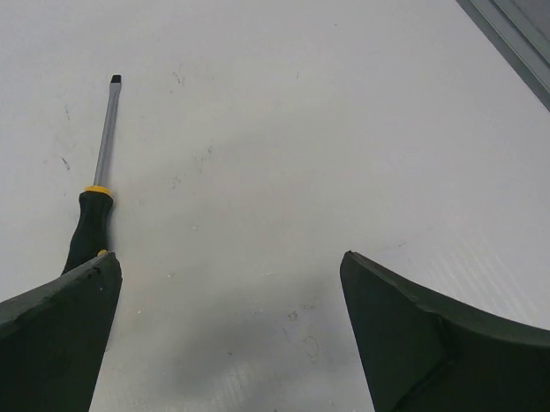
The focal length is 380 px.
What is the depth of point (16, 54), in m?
0.32
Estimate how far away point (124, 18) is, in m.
0.31
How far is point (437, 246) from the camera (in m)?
0.21
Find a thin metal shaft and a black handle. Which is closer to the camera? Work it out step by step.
Thin metal shaft: pixel (109, 132), depth ≈ 27.1 cm
Black handle: pixel (90, 243), depth ≈ 22.7 cm
Comparison: 22.7 < 27.1
Answer: black handle
